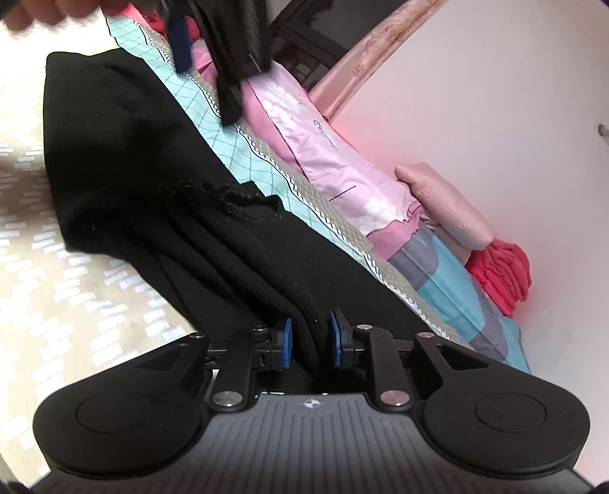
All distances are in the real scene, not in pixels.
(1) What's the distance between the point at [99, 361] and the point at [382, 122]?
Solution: Roughly 57.8 in in a straight line.
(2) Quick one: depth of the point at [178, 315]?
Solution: 4.5 in, roughly.
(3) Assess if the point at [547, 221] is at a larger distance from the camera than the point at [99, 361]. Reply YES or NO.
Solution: YES.
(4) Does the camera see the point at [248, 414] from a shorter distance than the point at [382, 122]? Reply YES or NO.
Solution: YES.
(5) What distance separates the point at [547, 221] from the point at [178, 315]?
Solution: Approximately 61.6 in.
